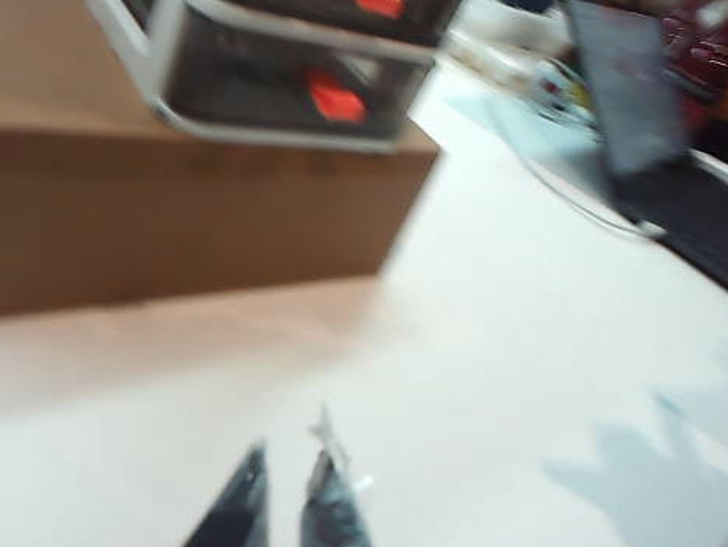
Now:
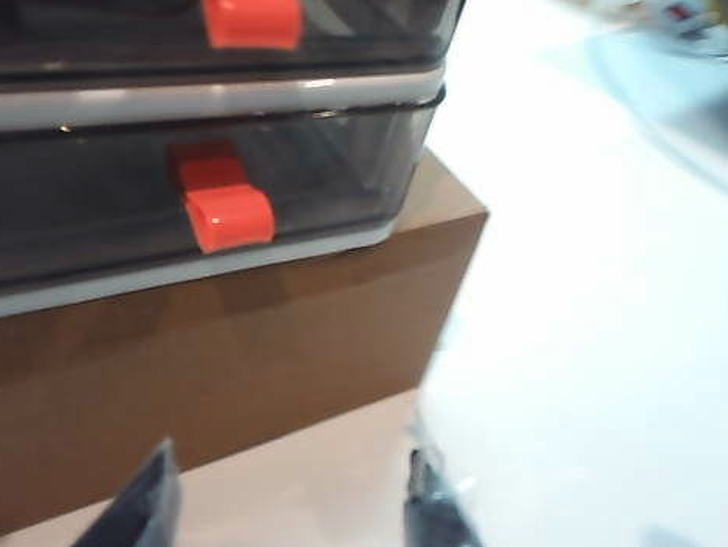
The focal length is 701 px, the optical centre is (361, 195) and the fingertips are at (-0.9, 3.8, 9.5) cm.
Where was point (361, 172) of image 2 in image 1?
[389, 102]
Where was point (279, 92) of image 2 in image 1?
[368, 42]
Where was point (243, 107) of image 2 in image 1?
[351, 46]
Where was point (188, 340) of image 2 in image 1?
[285, 186]
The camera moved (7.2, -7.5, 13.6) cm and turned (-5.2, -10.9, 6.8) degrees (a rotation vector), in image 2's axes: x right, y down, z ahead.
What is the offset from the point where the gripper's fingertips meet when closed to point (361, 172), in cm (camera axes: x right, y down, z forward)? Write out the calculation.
In image 1: (389, 102)
Lens distortion: small
Corrected for the turn = (389, 102) rotated by (5.2, 10.9, -6.8) degrees = (511, 22)
Disparity in x = 511 - 361 = 150 px
Pixels from centre = 511 - 361 = 150 px
Depth = (focal length * move right - pixels from centre * move ahead) / disparity = (701 * 7.2 - 150 * 13.6) / 150 = (5047.2 - 2040) / 150 = 3007.2 / 150 = 20.0 cm
Right of the camera = (x - centre x) * depth / focal length = (361 - 361) * 20.0 / 701 = 0.0 cm
Down from the camera = (y - centre y) * depth / focal length = (172 - 195) * 20.0 / 701 = -0.7 cm
From the fingertips = (right, down, depth) - fingertips = (0.0, -0.7, 20.0) - (-0.9, 3.8, 9.5) = (0.9, -4.5, 10.5) cm
If I closed now, would that point be between the fingertips? no
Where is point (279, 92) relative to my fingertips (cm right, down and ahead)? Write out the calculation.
In image 1: (368, 42)
Lens distortion: small
Corrected for the turn = (368, 42) rotated by (5.2, 10.9, -6.8) degrees = (482, -38)
Disparity in x = 482 - 279 = 203 px
Pixels from centre = 482 - 361 = 121 px
Depth = (focal length * move right - pixels from centre * move ahead) / disparity = (701 * 7.2 - 121 * 13.6) / 203 = (5047.2 - 1645.6) / 203 = 3401.6 / 203 = 16.8 cm
Right of the camera = (x - centre x) * depth / focal length = (279 - 361) * 16.8 / 701 = -2.0 cm
Down from the camera = (y - centre y) * depth / focal length = (92 - 195) * 16.8 / 701 = -2.5 cm
From the fingertips = (right, down, depth) - fingertips = (-2.0, -2.5, 16.8) - (-0.9, 3.8, 9.5) = (-1.1, -6.3, 7.3) cm
If I closed now, would that point be between the fingertips? no
